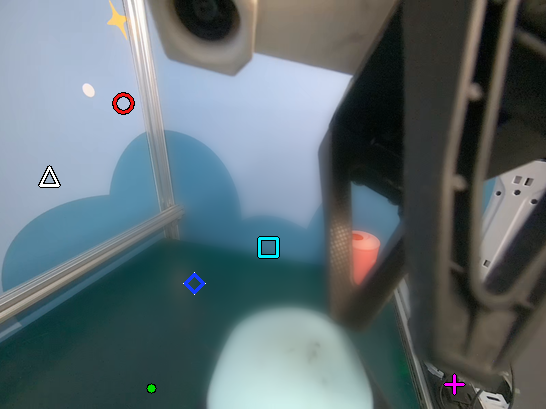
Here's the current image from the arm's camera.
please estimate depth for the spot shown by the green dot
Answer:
13.4 inches
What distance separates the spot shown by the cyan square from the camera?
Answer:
28.0 inches
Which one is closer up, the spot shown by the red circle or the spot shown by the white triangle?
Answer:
The spot shown by the white triangle
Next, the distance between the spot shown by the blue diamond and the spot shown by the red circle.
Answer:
17.4 inches
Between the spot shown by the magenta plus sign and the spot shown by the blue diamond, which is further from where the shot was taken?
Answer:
The spot shown by the blue diamond
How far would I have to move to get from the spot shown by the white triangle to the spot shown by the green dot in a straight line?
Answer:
16.2 inches
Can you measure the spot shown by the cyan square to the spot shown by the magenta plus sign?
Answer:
19.9 inches
